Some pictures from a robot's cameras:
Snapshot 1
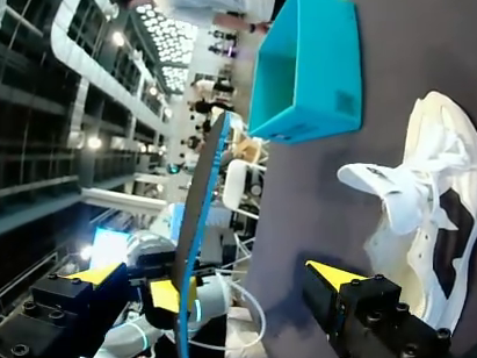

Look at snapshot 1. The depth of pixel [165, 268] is twenty-eight centimetres.
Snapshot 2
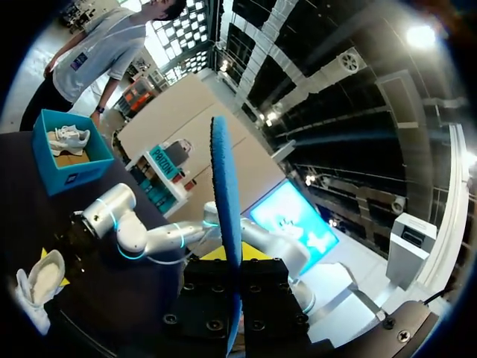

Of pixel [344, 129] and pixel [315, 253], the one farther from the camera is pixel [344, 129].
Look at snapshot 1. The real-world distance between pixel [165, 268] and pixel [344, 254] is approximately thirty-one centimetres.
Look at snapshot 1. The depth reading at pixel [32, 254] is four hundred three centimetres.
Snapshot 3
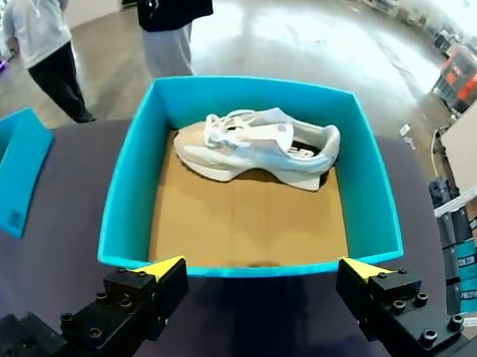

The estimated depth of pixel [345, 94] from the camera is thirty-three centimetres.
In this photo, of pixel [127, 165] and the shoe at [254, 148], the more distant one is the shoe at [254, 148].
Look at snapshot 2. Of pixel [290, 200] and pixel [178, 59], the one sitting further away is pixel [178, 59].
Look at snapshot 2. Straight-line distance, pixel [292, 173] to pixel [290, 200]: seven hundred six centimetres.
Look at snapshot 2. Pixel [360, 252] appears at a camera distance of one hundred ninety-nine centimetres.
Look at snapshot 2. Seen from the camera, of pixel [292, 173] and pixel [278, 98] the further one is pixel [292, 173].
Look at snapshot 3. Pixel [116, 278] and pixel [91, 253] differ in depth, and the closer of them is pixel [116, 278].
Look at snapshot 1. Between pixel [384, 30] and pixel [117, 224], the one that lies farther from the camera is pixel [117, 224].
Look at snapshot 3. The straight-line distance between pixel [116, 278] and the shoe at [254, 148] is twenty-six centimetres.
